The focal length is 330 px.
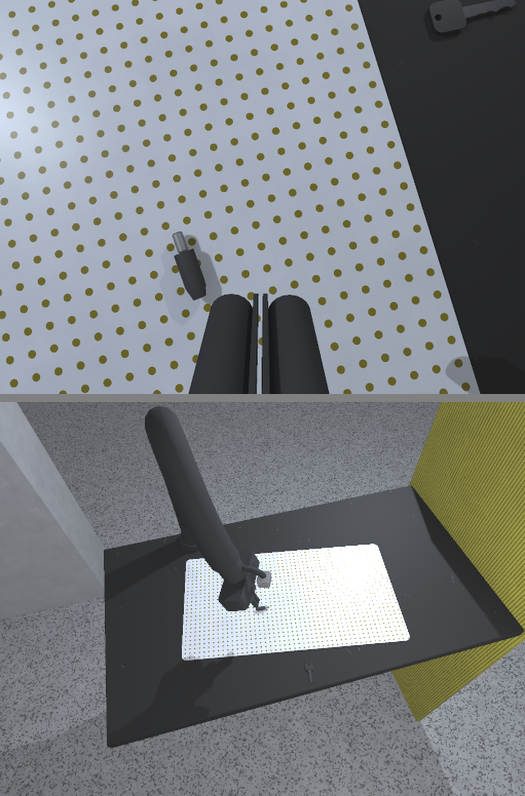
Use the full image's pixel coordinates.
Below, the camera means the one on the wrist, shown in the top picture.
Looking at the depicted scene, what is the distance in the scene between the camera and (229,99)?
0.186 metres

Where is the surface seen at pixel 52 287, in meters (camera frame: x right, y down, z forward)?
(-0.113, 0.049, 0.177)

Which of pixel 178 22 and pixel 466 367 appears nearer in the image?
pixel 466 367

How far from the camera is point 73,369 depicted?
172 mm

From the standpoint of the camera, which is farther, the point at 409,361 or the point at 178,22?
the point at 178,22

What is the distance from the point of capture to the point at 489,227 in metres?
0.178

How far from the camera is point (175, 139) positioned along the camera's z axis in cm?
18.4

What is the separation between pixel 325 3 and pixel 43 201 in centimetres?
19.6

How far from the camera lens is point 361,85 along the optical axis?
7.31 inches

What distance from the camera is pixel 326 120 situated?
0.603ft

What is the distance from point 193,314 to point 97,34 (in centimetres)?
16.9

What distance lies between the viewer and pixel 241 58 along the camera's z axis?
0.617 ft

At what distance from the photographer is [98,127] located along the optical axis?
18.5cm

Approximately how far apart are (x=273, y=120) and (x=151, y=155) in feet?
0.233

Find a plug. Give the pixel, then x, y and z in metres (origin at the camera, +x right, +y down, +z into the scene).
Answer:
(189,268), at (-0.037, 0.036, 0.166)

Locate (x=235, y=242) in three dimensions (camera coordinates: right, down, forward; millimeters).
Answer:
(-15, 24, 178)

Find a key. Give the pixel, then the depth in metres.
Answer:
[458,14], 0.187 metres

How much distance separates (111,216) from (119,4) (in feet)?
0.408
